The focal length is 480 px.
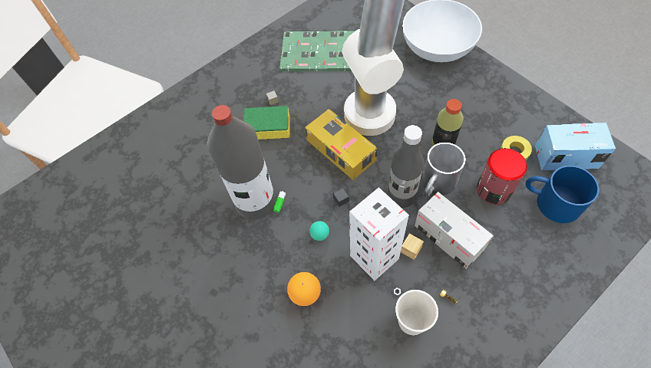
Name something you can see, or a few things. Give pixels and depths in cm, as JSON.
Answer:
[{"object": "box", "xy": [574, 146], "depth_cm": 98.0}, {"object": "book", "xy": [314, 51], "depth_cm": 124.0}, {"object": "bottle", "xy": [406, 169], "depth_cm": 89.1}]

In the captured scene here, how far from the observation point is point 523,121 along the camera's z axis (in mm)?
1111

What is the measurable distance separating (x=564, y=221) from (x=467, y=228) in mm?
227

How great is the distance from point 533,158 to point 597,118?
4.415ft

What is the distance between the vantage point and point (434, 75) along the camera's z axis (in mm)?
1193

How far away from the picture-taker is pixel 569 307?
0.90 meters

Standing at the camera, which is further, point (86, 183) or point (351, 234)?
point (86, 183)

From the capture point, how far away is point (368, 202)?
800 millimetres

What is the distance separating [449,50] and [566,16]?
1635 mm

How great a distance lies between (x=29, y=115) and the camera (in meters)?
1.73

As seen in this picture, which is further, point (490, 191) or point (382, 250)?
point (490, 191)

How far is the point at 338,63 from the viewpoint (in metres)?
1.22

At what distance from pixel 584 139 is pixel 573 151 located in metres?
0.04

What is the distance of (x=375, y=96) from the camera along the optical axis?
102.9cm

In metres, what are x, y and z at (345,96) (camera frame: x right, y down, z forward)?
(0.050, -0.213, 1.174)

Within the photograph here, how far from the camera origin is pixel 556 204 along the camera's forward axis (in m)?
0.94

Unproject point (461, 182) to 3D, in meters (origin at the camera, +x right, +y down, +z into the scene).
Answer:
(0.295, -0.002, 1.040)

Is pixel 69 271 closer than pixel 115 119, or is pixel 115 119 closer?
pixel 69 271
